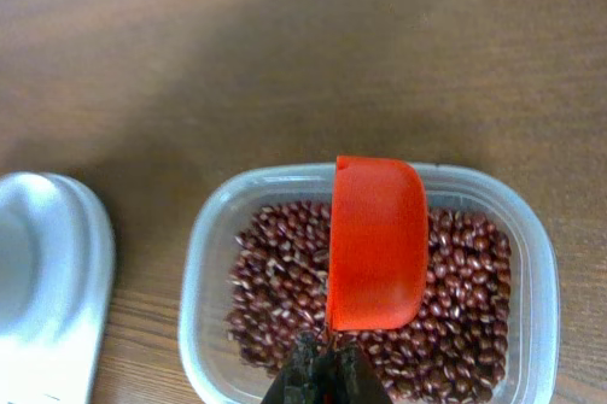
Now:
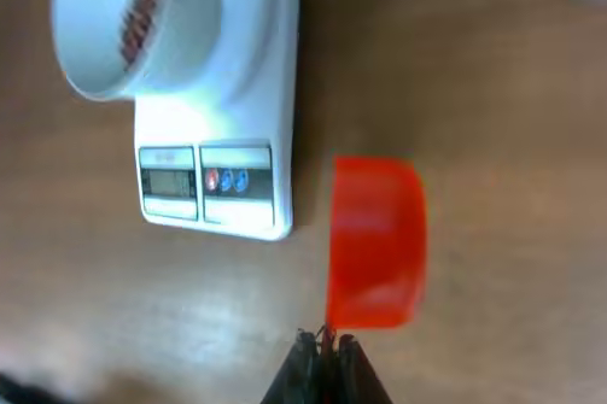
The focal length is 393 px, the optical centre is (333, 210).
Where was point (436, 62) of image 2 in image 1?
hidden
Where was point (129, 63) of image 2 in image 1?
out of view
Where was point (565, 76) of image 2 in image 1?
hidden
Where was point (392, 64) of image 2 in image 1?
[176, 346]
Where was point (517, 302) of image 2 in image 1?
out of view
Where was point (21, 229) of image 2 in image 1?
out of view
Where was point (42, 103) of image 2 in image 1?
out of view
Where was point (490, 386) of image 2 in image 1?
out of view
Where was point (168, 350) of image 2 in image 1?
out of view
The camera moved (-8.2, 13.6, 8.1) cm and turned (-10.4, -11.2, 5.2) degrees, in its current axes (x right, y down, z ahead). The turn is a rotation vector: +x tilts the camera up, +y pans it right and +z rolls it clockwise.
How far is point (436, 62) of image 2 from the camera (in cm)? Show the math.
Match in image 1: hidden, so can't triangulate
Estimated depth: about 21.3 cm
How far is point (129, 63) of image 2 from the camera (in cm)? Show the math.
Match in image 1: out of view, so can't triangulate
Estimated depth: about 27.4 cm
